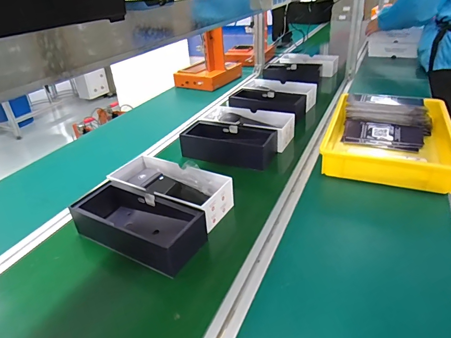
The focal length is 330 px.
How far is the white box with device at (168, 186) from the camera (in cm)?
74.6
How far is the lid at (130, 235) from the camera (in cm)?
66.0
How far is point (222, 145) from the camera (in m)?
0.902
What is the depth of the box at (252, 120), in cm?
101.5
